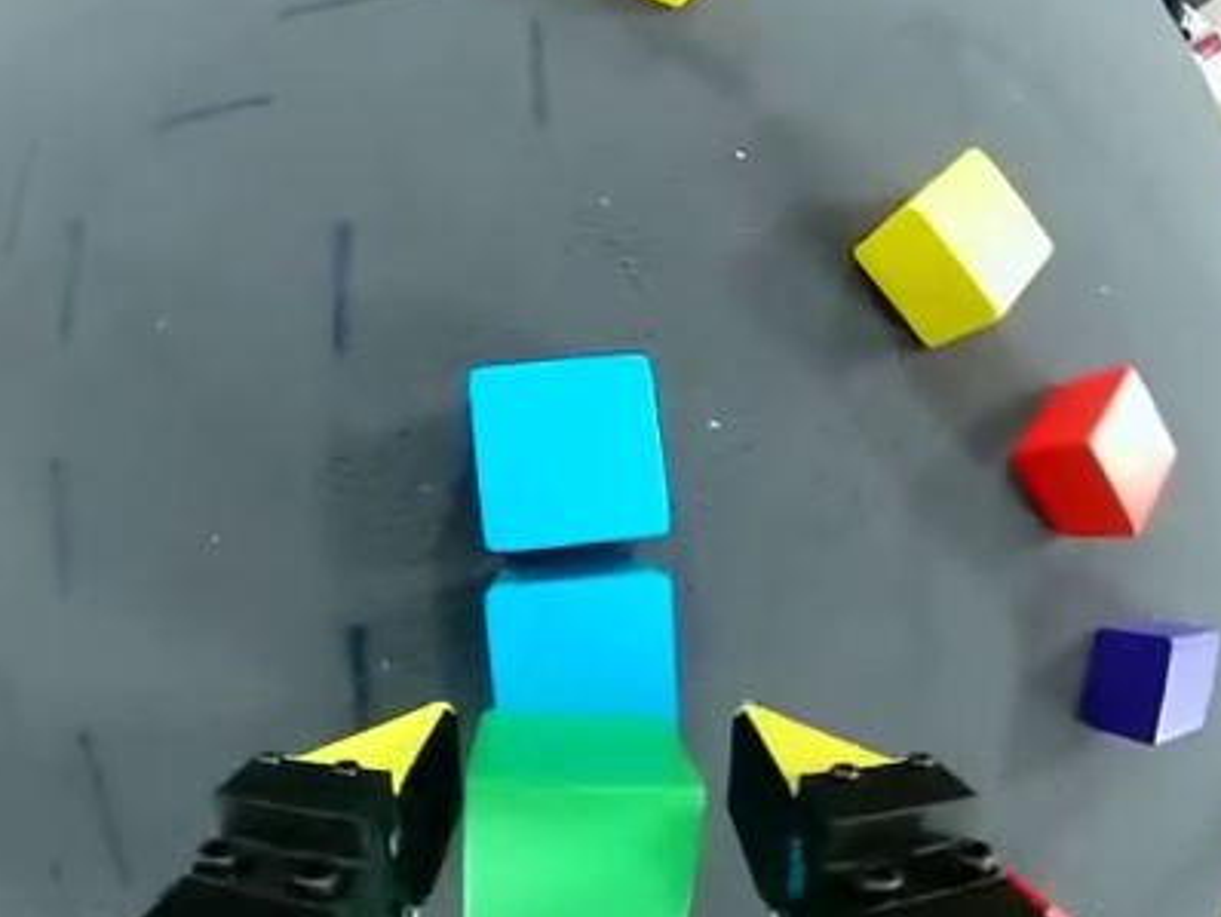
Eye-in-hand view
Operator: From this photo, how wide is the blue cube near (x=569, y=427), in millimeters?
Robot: About 29 millimeters, judging by the image.
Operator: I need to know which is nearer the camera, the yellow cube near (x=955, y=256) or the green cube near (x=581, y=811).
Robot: Pretty sure it's the green cube.
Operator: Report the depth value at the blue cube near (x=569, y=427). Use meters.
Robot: 0.10 meters from the camera.
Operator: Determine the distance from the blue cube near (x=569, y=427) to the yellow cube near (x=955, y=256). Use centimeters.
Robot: They're about 9 centimeters apart.
